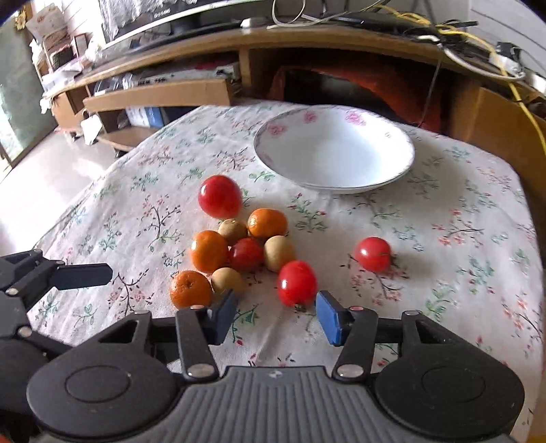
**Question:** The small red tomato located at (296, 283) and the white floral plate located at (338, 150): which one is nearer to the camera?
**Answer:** the small red tomato

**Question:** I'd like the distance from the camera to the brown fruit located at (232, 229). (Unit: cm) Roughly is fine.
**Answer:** 21 centimeters

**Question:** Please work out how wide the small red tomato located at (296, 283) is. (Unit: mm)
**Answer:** 27 millimeters

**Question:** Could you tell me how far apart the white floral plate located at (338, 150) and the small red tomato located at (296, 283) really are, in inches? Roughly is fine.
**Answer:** 8 inches

